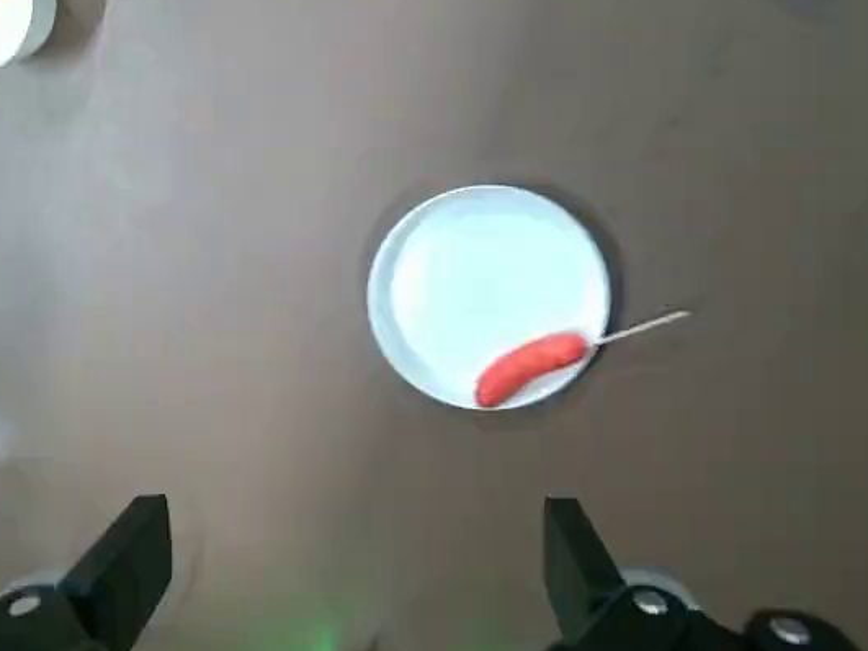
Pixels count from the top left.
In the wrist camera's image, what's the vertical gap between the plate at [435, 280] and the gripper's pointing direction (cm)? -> 1.4 up
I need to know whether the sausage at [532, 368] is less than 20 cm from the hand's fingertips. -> nope
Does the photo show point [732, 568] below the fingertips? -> yep
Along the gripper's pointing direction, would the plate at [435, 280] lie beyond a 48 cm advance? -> nope
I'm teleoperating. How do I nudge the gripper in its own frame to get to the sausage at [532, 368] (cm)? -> 11.2 right, 5.2 down, 32.9 forward
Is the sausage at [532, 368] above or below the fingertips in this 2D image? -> above
